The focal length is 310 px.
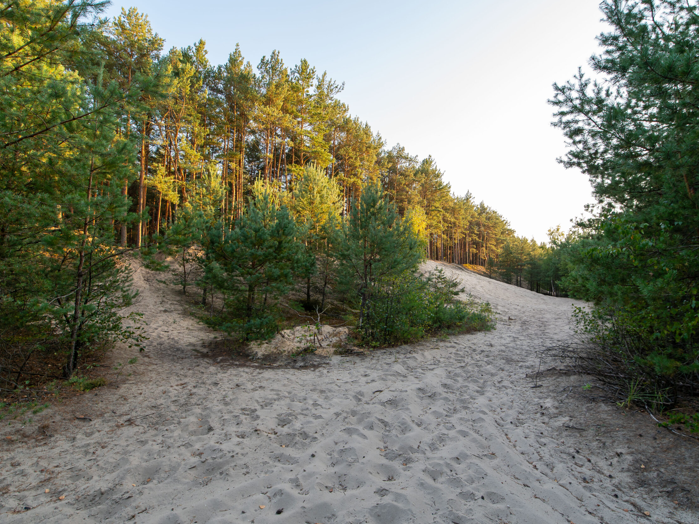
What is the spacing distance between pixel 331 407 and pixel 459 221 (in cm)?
4069

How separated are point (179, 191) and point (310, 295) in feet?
42.8

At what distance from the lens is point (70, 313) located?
16.9ft

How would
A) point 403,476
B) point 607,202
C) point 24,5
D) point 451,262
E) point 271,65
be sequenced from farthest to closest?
point 451,262
point 271,65
point 607,202
point 24,5
point 403,476

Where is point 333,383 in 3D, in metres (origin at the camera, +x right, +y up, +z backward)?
(-0.27, -2.27, -5.77)

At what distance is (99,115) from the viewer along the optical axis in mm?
4722

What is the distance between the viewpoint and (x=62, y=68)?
287 inches

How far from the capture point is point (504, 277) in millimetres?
43086

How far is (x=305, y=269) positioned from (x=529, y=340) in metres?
7.62

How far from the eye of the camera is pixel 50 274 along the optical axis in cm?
539

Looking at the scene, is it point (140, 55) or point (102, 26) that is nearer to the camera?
point (102, 26)

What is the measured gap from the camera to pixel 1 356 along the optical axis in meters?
5.38

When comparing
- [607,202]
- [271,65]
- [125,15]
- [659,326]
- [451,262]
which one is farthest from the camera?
[451,262]

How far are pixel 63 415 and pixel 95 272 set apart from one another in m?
2.54

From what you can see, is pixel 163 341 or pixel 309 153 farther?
pixel 309 153

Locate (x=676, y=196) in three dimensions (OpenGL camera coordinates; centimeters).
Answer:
(386, 77, -347)

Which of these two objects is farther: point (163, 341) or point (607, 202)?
point (163, 341)

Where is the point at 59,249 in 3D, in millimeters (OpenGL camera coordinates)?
(-4548, 201, -5038)

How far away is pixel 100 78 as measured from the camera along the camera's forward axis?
4680 mm

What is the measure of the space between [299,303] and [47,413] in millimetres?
6125

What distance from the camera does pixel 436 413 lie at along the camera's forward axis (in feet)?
14.2

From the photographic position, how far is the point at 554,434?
12.2 ft

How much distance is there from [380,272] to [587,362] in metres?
5.27
